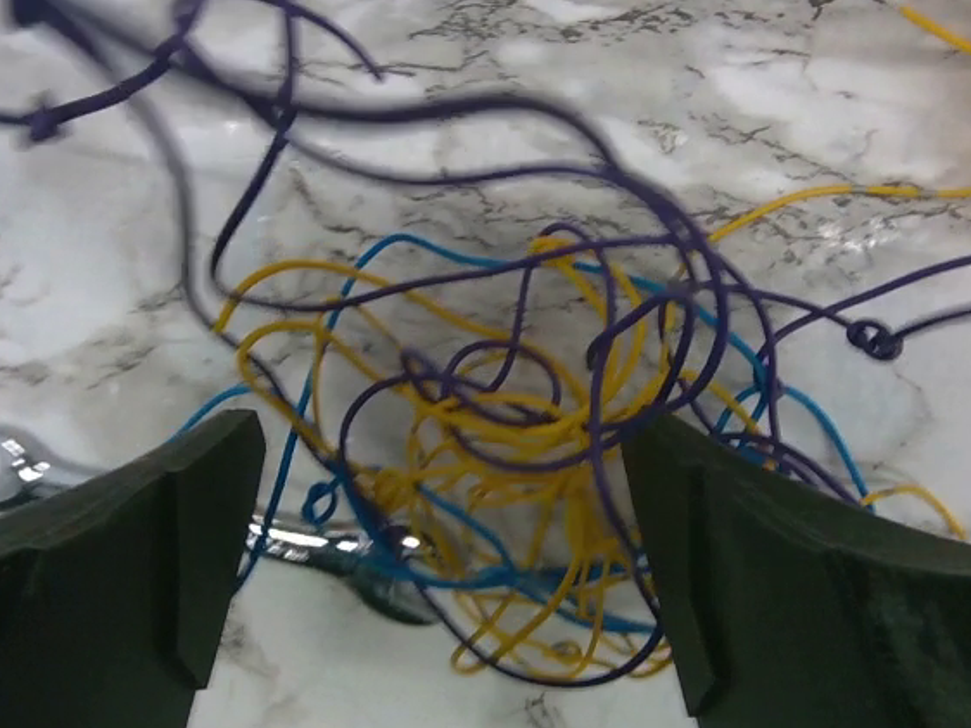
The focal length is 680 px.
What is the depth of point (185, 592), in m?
0.11
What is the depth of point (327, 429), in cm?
18.1
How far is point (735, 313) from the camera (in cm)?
16.0
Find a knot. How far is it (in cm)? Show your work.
Location: (869, 336)
Endpoints: (850, 323), (898, 354)
Size in the image = sqrt((898 - 850)^2 + (354 - 323)^2) = 57 px
Real size: about 1.3 cm
Depth = focal length * real size / size in the image = 680 * 1.3 / 57 = 15.5 cm
